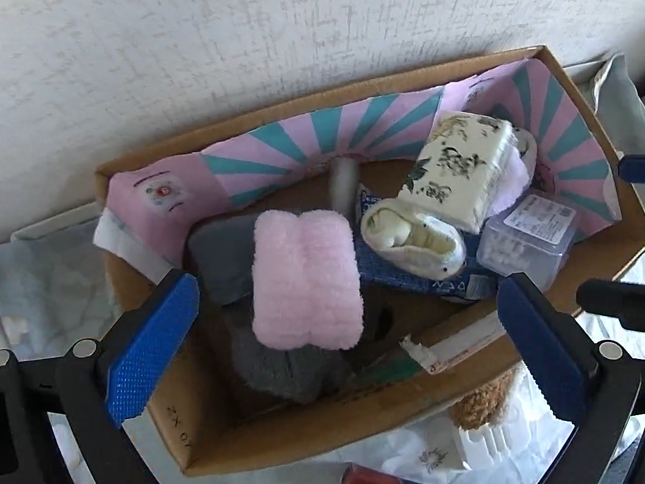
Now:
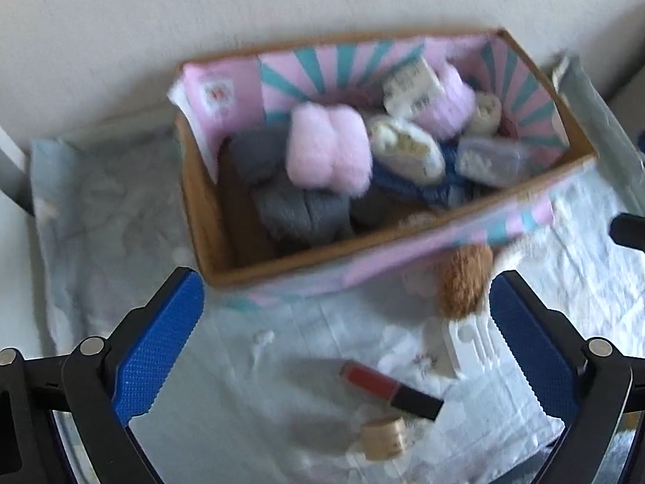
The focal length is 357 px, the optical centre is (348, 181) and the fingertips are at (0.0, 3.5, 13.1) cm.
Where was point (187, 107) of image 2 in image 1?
[116, 234]
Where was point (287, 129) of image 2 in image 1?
[251, 250]
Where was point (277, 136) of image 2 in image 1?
[243, 246]
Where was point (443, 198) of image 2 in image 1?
[460, 289]
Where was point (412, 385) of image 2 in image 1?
[417, 481]
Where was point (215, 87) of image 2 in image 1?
[158, 185]
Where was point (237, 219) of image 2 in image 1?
[217, 345]
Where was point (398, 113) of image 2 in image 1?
[409, 196]
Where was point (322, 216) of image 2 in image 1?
[305, 365]
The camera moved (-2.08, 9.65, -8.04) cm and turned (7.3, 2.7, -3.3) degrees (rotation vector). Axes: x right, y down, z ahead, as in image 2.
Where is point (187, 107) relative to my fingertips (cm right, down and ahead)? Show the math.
Same point in image 1: (116, 234)
Lens distortion: too large to triangulate
Estimated depth ≈ 24.0 cm
Right of the camera ≈ -11.9 cm
Down from the camera ≈ -5.5 cm
From the fingertips = (right, down, depth) - fingertips = (-11.9, -5.5, 24.0) - (0.0, 3.5, 13.1) = (-11.9, -9.0, 10.9) cm
Between the fingers? no
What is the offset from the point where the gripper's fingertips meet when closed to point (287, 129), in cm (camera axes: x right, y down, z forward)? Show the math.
Same point in image 1: (251, 250)
Lens distortion: small
With the camera's turn undone = (251, 250) rotated by (-7.3, -2.7, 3.3) degrees = (224, 293)
Parallax in y = 293 - 129 = 164 px
Pixels from centre = 293 - 181 = 112 px
Depth = (focal length × move down - pixels from centre × move ahead) / parallax = (357 × 9.65 - 112 × (-8.04)) / 164 = (3445.05 - (-900.48)) / 164 = 4345.53 / 164 = 26.5 cm
Right of the camera = (x - centre x) × depth / focal length = (287 - 348) × 26.5 / 357 = -4.5 cm
Down from the camera = (y - centre y) × depth / focal length = (129 - 181) × 26.5 / 357 = -3.9 cm
From the fingertips = (right, down, depth) - fingertips = (-4.5, -3.9, 26.5) - (0.0, 3.5, 13.1) = (-4.5, -7.4, 13.4) cm
Between the fingers? no
